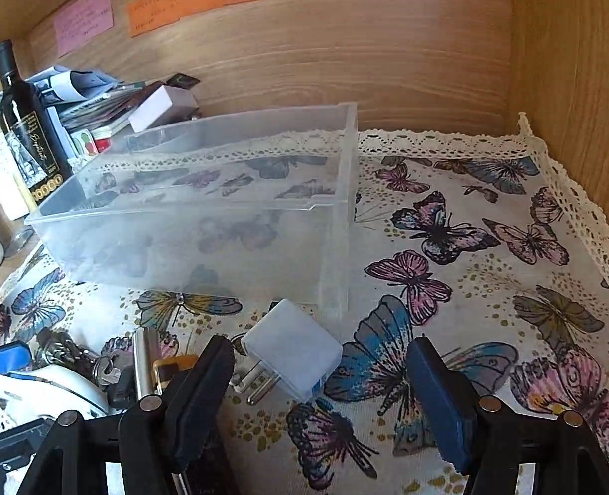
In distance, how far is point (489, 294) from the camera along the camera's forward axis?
0.510 feet

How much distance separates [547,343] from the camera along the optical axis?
0.373 ft

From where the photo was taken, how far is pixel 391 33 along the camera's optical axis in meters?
0.300

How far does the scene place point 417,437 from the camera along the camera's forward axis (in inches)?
4.05

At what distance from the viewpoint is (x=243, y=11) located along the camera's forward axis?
305mm

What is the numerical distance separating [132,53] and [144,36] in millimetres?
35

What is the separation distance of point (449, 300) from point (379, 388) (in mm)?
71

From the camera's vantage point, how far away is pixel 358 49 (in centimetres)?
32.4

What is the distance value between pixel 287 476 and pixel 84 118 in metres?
0.438

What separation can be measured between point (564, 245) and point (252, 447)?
26.4 cm

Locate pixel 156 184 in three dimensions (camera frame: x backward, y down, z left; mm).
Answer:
(-341, -79, 181)

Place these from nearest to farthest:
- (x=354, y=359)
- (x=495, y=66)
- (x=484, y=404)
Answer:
1. (x=484, y=404)
2. (x=354, y=359)
3. (x=495, y=66)

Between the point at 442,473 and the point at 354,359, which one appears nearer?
the point at 442,473

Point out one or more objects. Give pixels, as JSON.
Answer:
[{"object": "white plug adapter", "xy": [295, 355]}, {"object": "dark wine bottle", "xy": [28, 136]}]

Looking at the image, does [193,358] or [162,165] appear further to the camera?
[162,165]

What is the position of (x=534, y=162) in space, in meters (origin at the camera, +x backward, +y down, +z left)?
(-0.248, -0.095, -0.239)

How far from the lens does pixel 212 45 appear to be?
34.0 centimetres

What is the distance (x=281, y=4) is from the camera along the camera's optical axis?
0.295 meters
